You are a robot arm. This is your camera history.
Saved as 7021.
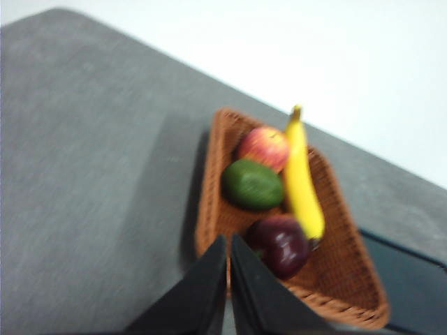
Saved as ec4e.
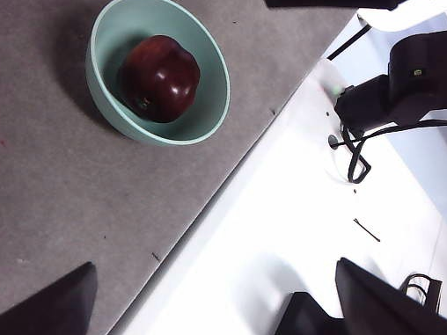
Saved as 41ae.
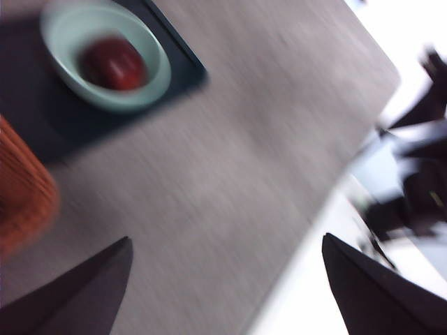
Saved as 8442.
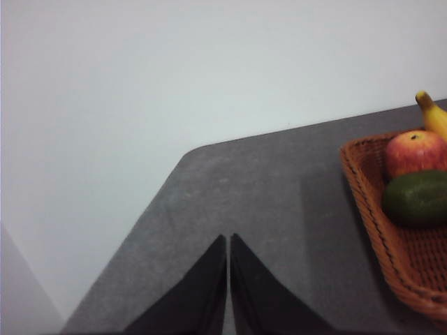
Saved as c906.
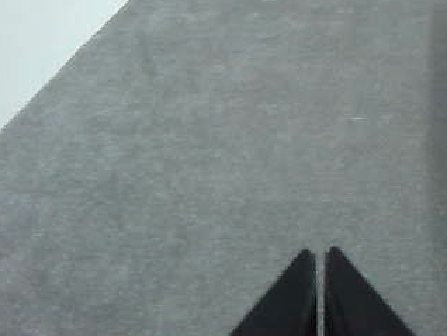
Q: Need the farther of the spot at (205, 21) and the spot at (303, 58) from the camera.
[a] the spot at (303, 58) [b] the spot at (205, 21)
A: b
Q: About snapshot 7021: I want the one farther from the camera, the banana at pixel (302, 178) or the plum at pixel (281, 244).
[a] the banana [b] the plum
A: a
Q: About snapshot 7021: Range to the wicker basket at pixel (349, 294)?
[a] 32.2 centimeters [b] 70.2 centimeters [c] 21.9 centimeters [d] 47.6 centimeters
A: a
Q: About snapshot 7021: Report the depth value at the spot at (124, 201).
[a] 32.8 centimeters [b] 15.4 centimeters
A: a
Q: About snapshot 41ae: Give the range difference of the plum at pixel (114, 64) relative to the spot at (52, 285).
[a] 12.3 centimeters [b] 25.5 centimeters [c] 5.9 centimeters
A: b
